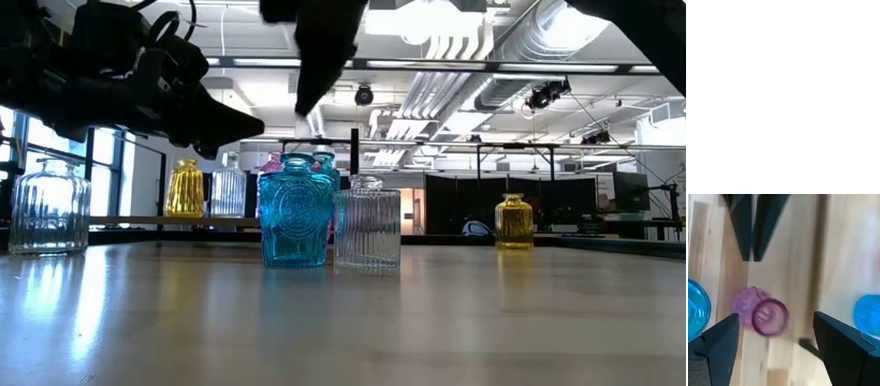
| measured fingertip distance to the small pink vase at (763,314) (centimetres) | 5.2 |
